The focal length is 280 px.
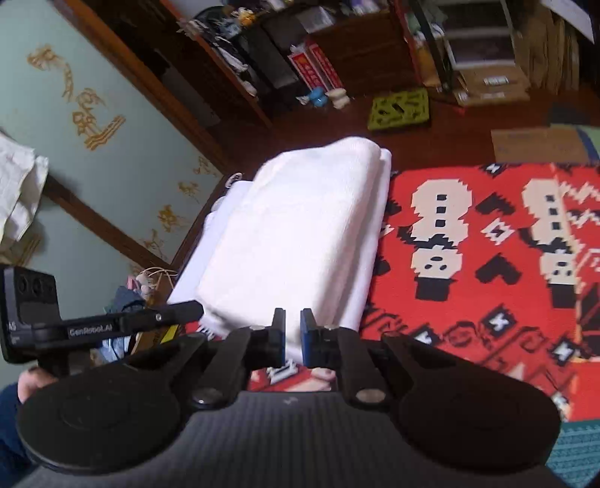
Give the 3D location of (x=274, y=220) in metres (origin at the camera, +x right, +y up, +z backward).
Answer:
(-0.013, 0.024, -0.257)

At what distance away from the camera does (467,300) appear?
0.20 metres

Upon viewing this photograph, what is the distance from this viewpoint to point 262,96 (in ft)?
5.78

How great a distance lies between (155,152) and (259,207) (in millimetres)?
1356

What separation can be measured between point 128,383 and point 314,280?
0.514ft

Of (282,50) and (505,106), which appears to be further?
(282,50)

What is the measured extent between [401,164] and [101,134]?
1424 millimetres

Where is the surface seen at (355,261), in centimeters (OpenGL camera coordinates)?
(5.8, -1.2, -23.8)

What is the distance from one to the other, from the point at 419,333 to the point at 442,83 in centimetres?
140.5

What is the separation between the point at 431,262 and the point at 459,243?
0.03 metres

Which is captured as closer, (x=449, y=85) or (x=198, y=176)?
(x=449, y=85)

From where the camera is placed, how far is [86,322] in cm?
14.6

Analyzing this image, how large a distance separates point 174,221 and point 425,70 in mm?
1591

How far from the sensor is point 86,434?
1.33 inches

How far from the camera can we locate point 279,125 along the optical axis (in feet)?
6.09

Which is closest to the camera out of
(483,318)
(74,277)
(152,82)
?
(483,318)

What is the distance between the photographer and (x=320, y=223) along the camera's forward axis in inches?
8.86

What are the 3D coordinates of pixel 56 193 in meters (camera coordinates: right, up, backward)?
(-1.077, 0.251, -0.936)

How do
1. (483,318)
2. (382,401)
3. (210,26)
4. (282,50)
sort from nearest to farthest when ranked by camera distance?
(382,401), (483,318), (210,26), (282,50)

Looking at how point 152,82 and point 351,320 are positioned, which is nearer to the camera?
point 351,320

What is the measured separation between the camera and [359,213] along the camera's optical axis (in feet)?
0.77

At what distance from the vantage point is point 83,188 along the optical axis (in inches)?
41.62

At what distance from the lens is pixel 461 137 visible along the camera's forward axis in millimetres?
923
